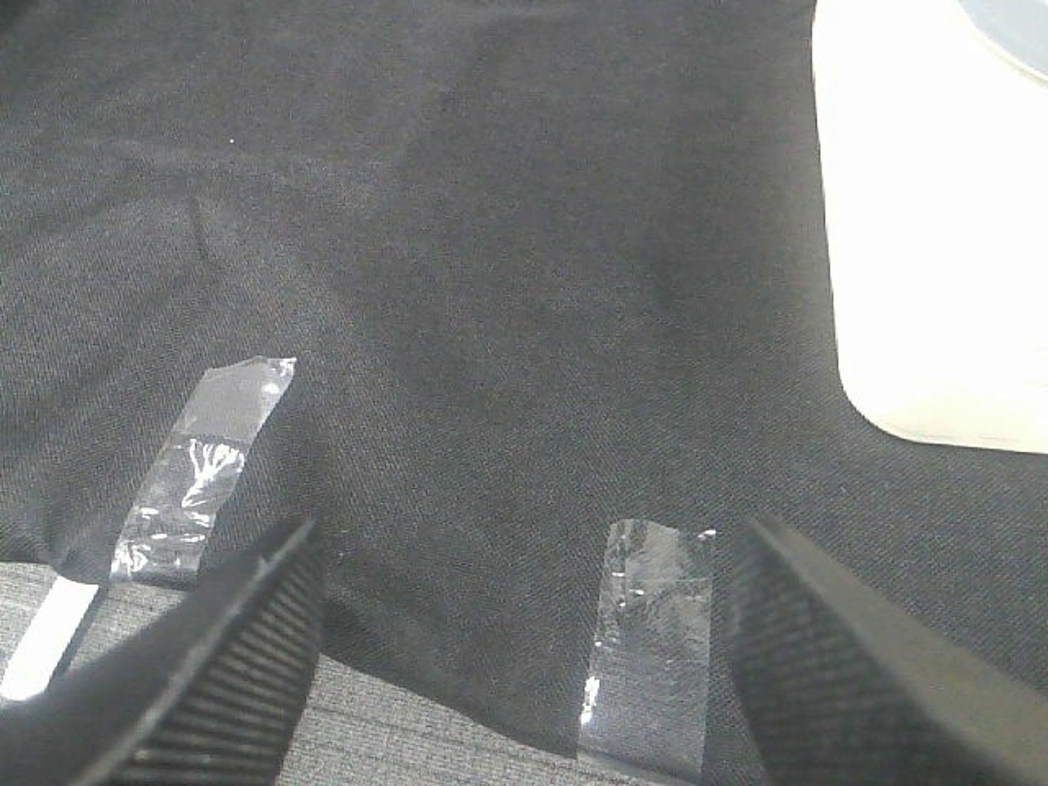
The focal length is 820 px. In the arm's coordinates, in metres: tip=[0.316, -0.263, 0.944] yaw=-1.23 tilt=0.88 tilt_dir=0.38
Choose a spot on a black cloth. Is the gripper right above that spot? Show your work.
Black cloth: pixel (521, 225)
Where the gripper would land: (538, 731)
Gap right in the picture ≈ -0.006 m
Gap up in the picture ≈ 0.250 m
Picture right, in the arm's axes = (cos(yaw), sin(yaw)) = (cos(-1.23), sin(-1.23)) = (0.334, -0.942)
Picture up, in the arm's axes = (-sin(yaw), cos(yaw)) = (0.942, 0.334)
Move = gap right × picture right + gap up × picture up = -0.006 × (0.334, -0.942) + 0.250 × (0.942, 0.334) = (0.233, 0.089) m
Target = tip + move = (0.316, -0.263) + (0.233, 0.089) = (0.549, -0.174) m
Distance to move = √(0.233² + 0.089²) = 0.249 m
Lined up (within 0.02 m)? 0.249 ≥ 0.02, so no
